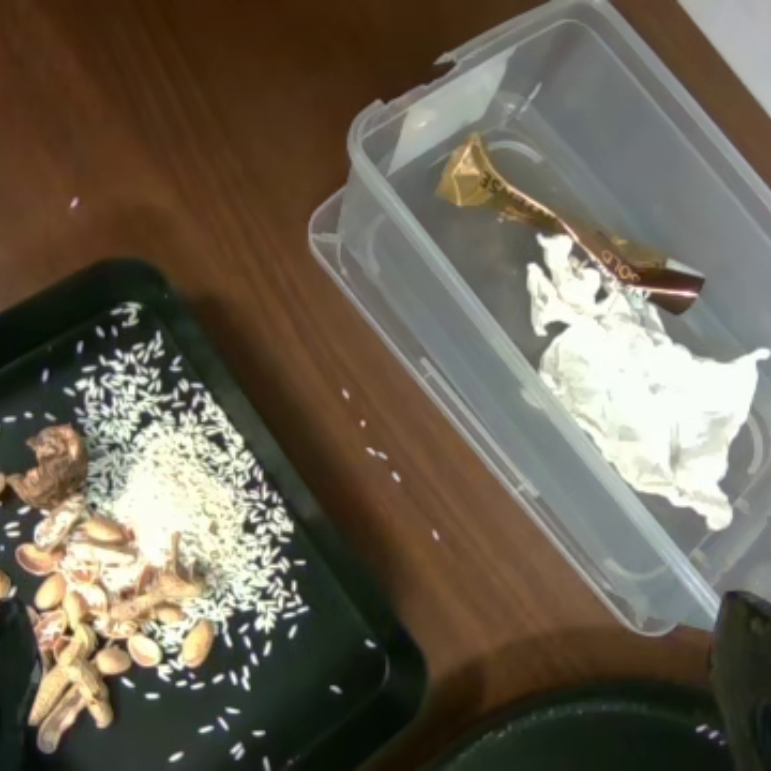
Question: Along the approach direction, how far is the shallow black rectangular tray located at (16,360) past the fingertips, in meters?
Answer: 0.257 meters

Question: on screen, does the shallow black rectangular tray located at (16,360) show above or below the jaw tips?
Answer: above

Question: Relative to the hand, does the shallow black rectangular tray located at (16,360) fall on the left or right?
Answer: left

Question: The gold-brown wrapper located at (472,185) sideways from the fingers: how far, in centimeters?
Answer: right 5.5 centimeters

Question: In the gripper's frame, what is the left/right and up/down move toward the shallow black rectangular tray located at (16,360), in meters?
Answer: left 0.189 meters, then down 0.073 meters

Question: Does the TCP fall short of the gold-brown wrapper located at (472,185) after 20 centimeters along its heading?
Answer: yep

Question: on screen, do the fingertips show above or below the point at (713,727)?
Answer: above

